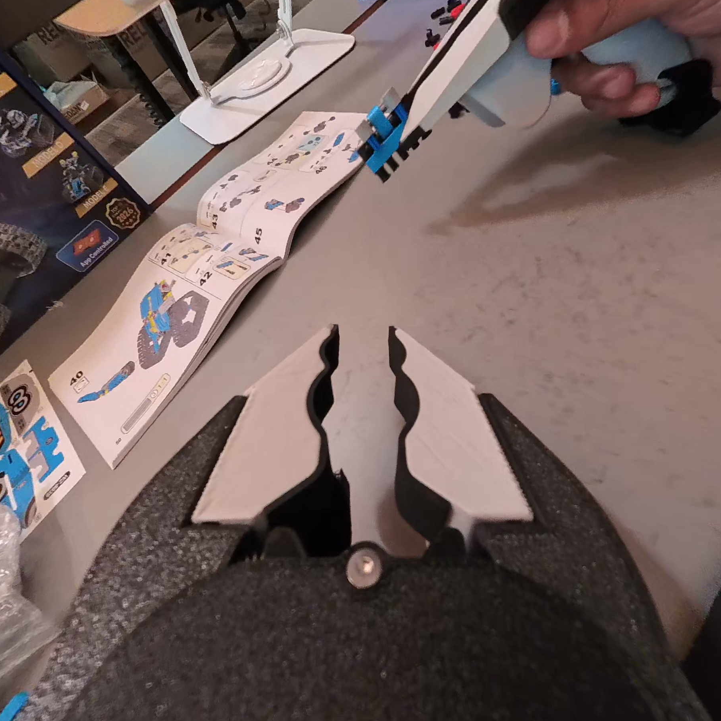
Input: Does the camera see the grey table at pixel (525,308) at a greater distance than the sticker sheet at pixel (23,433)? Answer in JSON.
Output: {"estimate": false}
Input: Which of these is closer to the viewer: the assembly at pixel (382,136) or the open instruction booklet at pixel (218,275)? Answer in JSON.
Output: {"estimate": "assembly"}
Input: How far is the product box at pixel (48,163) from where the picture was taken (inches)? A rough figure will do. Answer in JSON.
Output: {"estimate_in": 11}
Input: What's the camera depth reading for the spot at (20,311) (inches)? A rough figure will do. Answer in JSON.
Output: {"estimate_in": 12}
